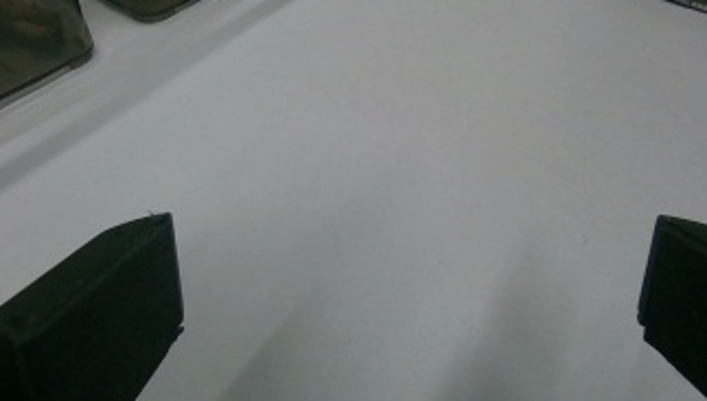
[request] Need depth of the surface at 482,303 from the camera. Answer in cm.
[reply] About 13.2 cm.
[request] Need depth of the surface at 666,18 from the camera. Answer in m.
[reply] About 0.242 m.
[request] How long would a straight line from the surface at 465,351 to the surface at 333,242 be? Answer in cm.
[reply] About 4.7 cm.
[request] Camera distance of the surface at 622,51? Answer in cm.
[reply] About 21.9 cm.
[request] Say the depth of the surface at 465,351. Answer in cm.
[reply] About 12.3 cm.
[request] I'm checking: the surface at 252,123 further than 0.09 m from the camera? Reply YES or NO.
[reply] YES.
